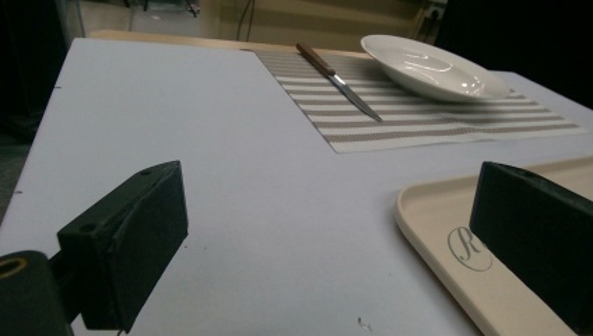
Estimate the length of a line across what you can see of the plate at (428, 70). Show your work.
True span ≈ 19.2 cm
Opposite edges: (361, 44), (498, 99)
Span in the image = sqrt((498 - 361)^2 + (99 - 44)^2) = 148 px
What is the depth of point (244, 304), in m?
0.140
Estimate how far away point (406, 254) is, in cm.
18.4
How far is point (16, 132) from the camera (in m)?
0.974
